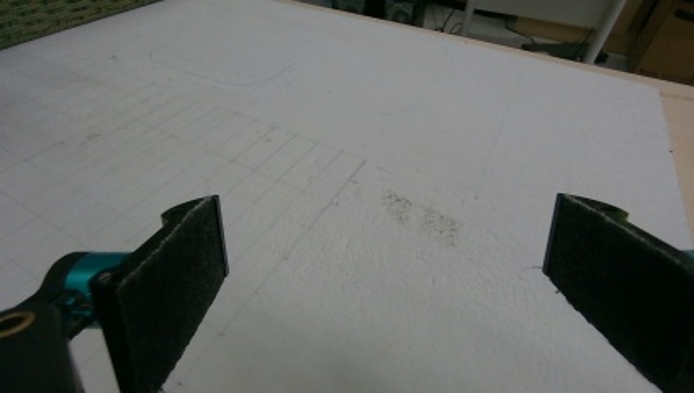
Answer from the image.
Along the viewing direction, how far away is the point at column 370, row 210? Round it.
The camera is 8 in from the point at column 370, row 210.
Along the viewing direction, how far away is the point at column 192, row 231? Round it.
The camera is 3 in from the point at column 192, row 231.
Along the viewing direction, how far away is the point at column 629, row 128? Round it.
The camera is 11 in from the point at column 629, row 128.
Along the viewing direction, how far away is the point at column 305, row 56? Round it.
The camera is 15 in from the point at column 305, row 56.
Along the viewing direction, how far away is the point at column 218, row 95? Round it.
The camera is 12 in from the point at column 218, row 95.
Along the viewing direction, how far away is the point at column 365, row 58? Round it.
The camera is 15 in from the point at column 365, row 58.
